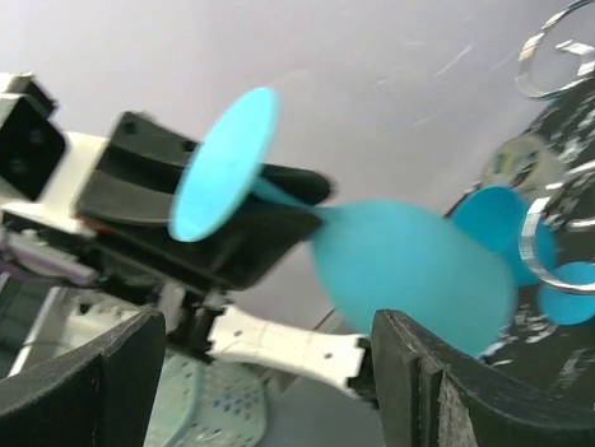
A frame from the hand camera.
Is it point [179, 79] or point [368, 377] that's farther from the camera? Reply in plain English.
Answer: Checking point [179, 79] against point [368, 377], the farther from the camera turns out to be point [179, 79].
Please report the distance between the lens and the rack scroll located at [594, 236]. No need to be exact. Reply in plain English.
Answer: In camera coordinates, the rack scroll located at [594, 236] has a depth of 55 cm.
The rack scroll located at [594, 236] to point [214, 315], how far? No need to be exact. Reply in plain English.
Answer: The distance from the rack scroll located at [594, 236] to point [214, 315] is 45 cm.
